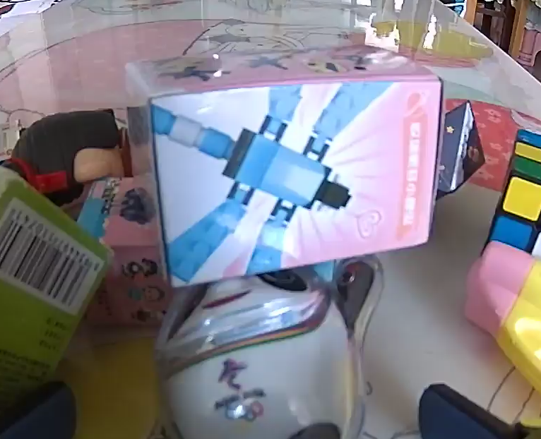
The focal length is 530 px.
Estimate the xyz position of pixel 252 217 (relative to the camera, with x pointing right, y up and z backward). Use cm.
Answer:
(-0.4, 0.0, -11.2)

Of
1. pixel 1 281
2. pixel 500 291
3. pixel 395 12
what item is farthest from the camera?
pixel 395 12

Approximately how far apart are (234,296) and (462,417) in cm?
5.5

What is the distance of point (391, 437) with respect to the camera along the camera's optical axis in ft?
0.443

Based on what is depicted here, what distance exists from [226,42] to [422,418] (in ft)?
1.326

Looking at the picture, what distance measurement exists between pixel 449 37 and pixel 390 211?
1.592 ft

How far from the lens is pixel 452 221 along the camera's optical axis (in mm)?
227

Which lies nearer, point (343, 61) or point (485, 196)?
point (343, 61)

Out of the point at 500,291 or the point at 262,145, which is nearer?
the point at 262,145

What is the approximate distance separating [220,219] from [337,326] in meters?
0.035

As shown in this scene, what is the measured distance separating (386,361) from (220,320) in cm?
7.2

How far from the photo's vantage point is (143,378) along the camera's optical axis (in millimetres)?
150

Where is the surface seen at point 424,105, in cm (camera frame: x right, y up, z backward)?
(3.5, 2.6, -11.4)

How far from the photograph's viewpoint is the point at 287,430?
0.096 meters

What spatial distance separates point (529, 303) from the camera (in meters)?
0.146

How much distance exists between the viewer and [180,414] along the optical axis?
0.344 feet

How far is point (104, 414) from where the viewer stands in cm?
13.8

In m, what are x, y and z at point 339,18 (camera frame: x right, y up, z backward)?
(0.077, 0.224, -0.555)

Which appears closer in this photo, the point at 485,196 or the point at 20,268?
the point at 20,268

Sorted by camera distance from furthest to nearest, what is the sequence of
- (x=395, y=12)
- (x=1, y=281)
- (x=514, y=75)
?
(x=395, y=12) > (x=514, y=75) > (x=1, y=281)

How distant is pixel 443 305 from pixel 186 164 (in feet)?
0.384

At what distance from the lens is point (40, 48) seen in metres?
0.459

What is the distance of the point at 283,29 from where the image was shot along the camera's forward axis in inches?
19.78
